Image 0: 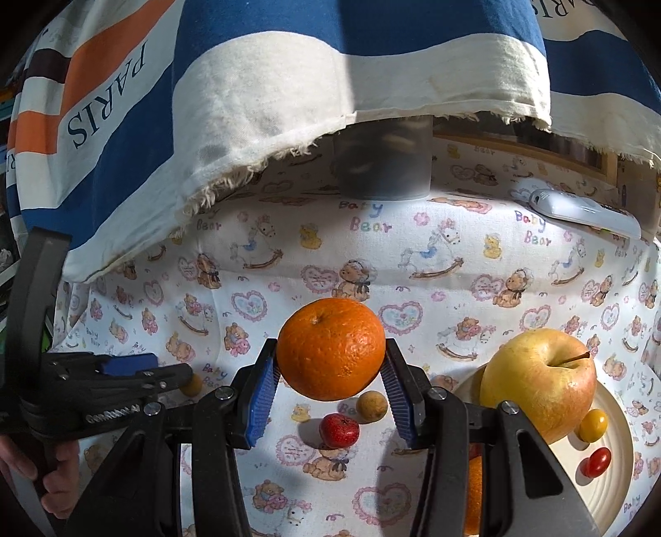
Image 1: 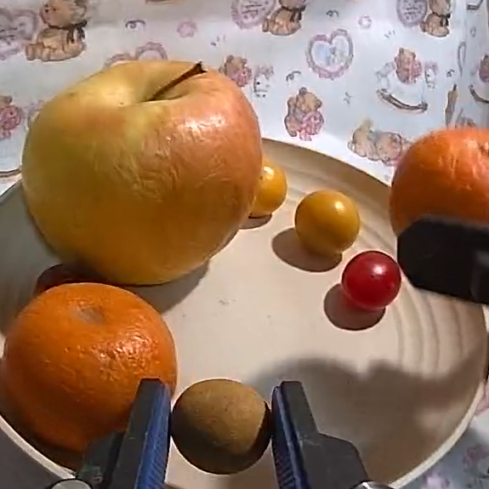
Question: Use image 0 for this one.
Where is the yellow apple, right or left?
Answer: Right

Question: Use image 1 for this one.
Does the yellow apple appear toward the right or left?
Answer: Left

